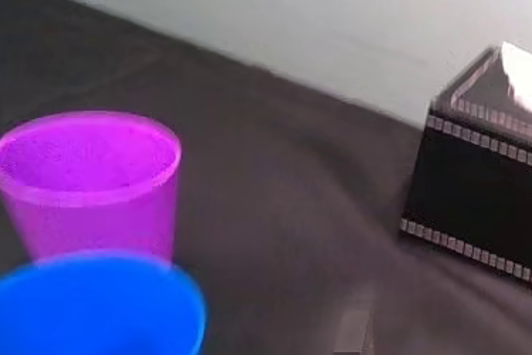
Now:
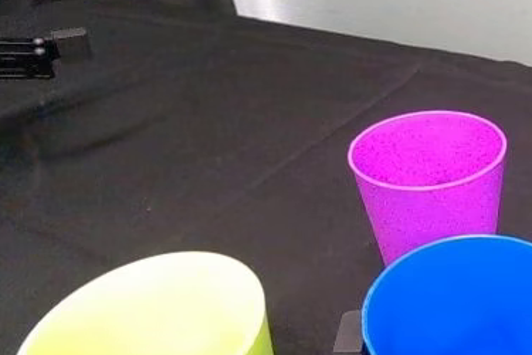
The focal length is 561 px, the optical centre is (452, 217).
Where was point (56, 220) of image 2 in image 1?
out of view
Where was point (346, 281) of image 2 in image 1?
out of view
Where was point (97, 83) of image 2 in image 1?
out of view
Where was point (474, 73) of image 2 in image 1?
[216, 71]
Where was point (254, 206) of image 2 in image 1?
out of view
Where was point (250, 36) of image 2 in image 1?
out of view
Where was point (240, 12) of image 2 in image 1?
out of view
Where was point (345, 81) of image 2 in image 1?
[60, 55]
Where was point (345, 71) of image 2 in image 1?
[64, 43]
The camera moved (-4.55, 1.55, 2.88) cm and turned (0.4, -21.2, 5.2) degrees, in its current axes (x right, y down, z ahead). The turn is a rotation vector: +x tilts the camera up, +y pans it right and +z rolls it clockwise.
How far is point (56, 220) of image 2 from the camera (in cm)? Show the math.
Match in image 1: out of view, so can't triangulate
Depth by eye ~ 33.7 cm
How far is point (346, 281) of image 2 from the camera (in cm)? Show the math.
Match in image 1: out of view, so can't triangulate
Depth by eye ~ 28.2 cm
